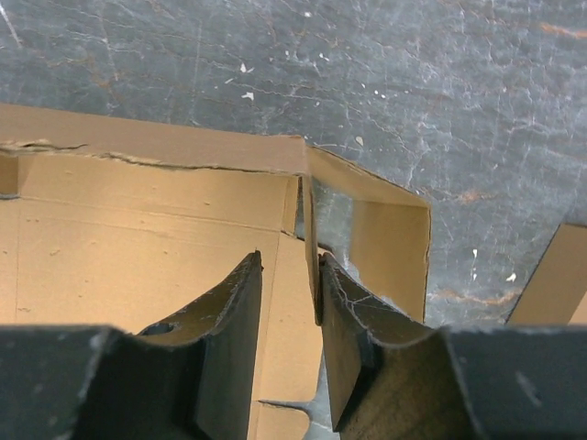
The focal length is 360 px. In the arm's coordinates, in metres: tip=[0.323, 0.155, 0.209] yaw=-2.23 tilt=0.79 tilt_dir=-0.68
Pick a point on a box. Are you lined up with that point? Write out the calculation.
Box: at (129, 215)
Where the gripper would land if lowered straight down: (285, 218)
Error right in the image ≈ -0.150 m
Error up in the image ≈ 0.004 m
Image right, in the arm's axes = (cos(yaw), sin(yaw)) = (cos(-2.23), sin(-2.23)) = (-0.612, -0.790)
Image up, in the arm's axes = (-sin(yaw), cos(yaw)) = (0.790, -0.612)
Move = error right · image right + error up · image up = -0.150 · (-0.612, -0.790) + 0.004 · (0.790, -0.612) = (0.095, 0.116) m
Target = tip + move = (0.323, 0.155) + (0.095, 0.116) = (0.418, 0.271) m
Length of the move = √(0.095² + 0.116²) = 0.150 m
Lined up (within 0.02 m)? 0.150 ≥ 0.02, so no
